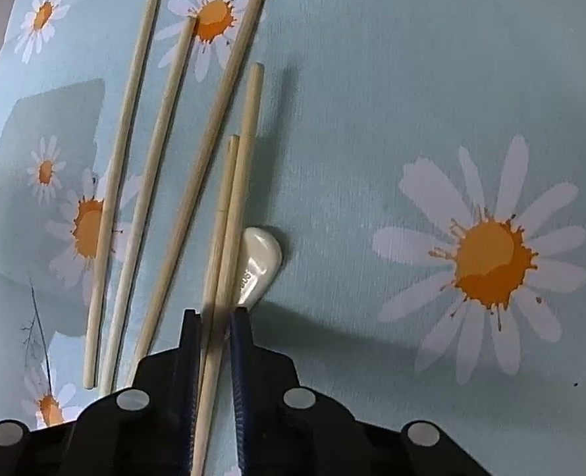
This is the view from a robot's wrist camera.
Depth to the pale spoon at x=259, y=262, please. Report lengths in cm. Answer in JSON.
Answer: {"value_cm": 12.6}
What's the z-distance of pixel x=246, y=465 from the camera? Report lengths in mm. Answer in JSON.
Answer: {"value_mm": 69}
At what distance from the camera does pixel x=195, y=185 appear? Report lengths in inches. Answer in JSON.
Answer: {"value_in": 5.6}
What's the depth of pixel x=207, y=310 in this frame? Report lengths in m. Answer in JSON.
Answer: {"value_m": 0.129}
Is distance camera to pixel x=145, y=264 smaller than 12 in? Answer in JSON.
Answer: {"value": true}
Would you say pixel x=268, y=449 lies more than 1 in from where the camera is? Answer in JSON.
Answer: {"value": true}
